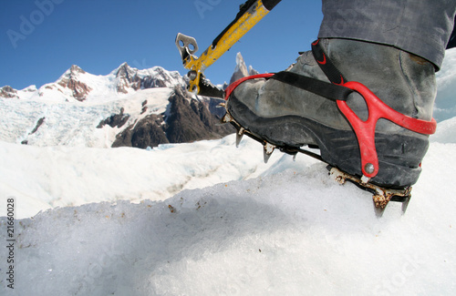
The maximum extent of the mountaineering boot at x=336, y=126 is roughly 29cm.
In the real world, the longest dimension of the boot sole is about 29cm.
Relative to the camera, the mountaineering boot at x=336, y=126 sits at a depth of 44cm.
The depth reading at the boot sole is 43cm.
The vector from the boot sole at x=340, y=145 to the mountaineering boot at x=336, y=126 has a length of 3cm.
